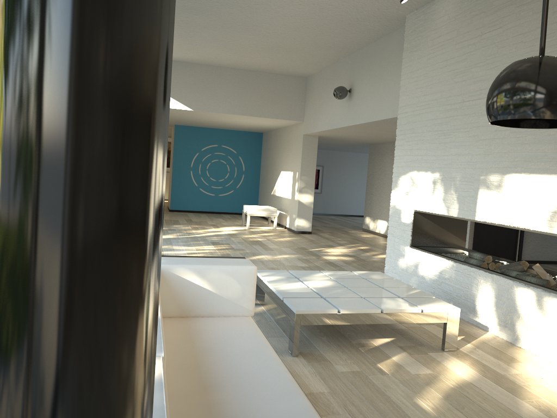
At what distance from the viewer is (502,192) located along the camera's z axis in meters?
3.85

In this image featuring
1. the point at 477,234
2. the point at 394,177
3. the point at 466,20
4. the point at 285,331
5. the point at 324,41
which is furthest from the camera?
the point at 477,234

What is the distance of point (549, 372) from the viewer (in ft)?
10.3

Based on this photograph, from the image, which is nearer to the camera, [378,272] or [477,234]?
[378,272]

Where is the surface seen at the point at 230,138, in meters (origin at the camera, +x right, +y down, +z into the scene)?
(-1.25, -1.66, 12.49)

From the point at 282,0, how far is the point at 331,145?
6818mm

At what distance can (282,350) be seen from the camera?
319cm

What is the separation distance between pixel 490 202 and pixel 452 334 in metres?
1.22

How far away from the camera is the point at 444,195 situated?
15.2ft

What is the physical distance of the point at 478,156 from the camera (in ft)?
13.6

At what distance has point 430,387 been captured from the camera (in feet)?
9.13

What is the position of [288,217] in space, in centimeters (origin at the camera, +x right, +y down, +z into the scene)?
(20, 32, 1011)

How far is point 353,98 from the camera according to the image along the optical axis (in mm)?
7183

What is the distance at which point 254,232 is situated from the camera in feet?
30.4

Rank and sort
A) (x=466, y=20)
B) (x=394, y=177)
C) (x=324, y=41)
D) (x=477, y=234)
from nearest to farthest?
(x=466, y=20) < (x=394, y=177) < (x=324, y=41) < (x=477, y=234)

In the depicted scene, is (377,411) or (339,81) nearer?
(377,411)

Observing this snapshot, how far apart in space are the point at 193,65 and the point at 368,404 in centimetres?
746

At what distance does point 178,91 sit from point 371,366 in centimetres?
689

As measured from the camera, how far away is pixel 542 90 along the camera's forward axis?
1323 millimetres

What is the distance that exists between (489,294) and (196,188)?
30.6 ft

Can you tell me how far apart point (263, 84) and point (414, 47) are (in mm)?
4280

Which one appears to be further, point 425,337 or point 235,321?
point 425,337

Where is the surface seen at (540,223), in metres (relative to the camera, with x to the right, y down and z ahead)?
(1.89, 0.15, 3.47)
